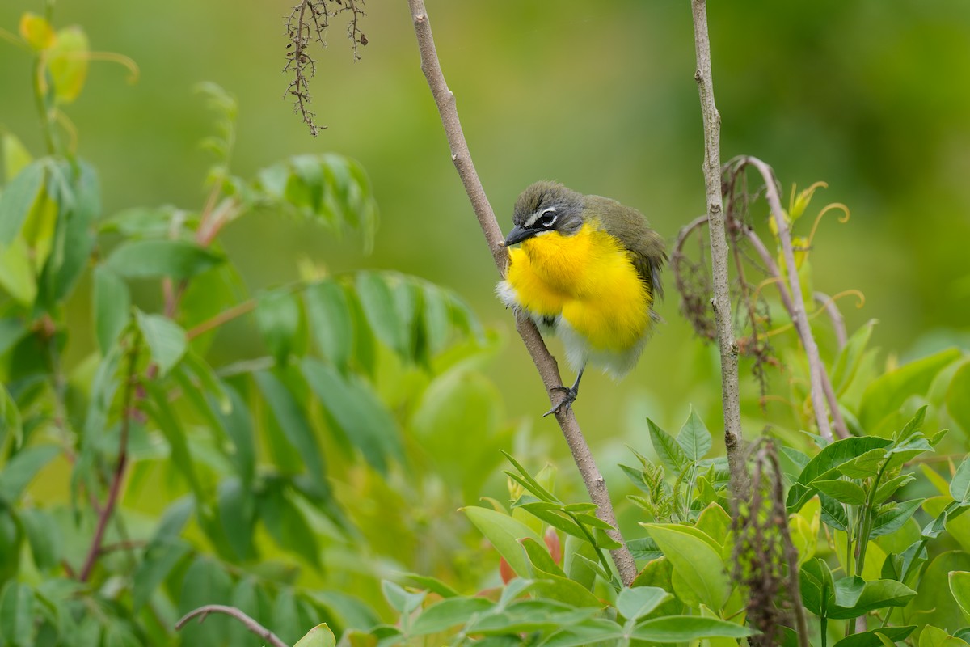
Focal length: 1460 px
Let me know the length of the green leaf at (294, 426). Best guess, 89 millimeters.
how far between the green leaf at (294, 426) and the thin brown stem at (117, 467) It's about 111 millimeters.
